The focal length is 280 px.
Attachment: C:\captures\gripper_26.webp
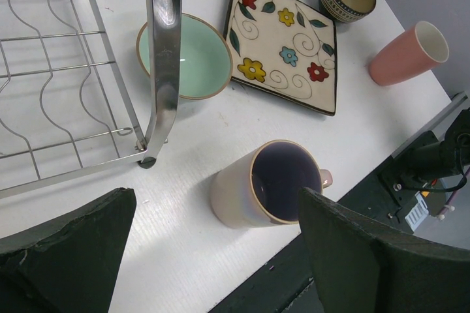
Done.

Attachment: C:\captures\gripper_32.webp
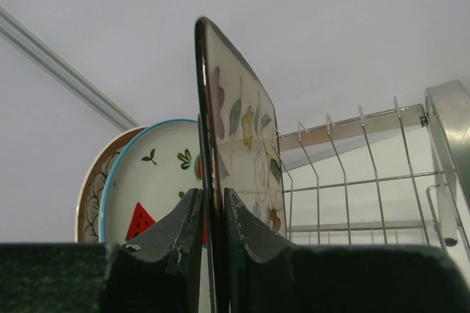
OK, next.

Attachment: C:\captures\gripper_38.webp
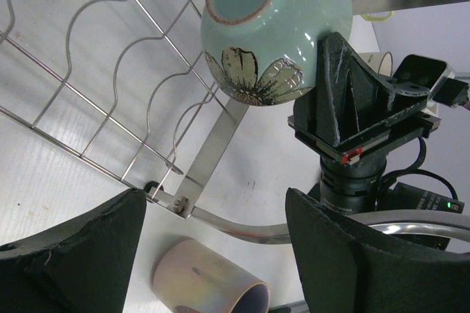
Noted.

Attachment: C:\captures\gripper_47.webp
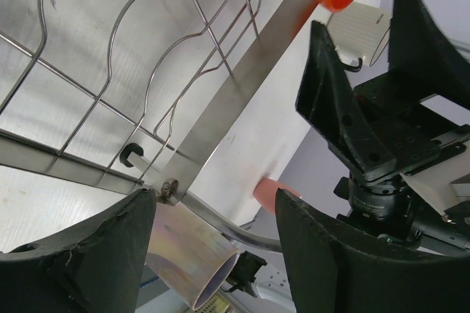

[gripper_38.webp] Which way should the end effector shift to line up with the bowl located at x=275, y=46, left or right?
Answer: right
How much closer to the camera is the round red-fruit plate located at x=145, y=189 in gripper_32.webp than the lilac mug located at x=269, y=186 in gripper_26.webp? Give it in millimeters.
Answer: 148
